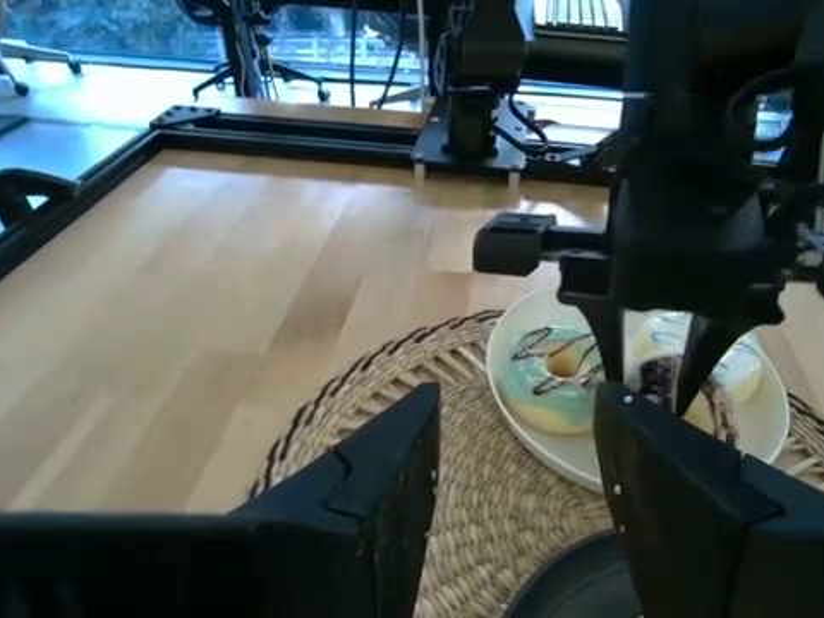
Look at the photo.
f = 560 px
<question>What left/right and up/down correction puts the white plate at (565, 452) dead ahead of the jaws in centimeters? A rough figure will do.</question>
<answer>5 cm to the right; 14 cm down</answer>
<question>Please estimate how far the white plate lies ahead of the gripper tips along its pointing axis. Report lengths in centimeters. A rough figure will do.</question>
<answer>19 cm</answer>
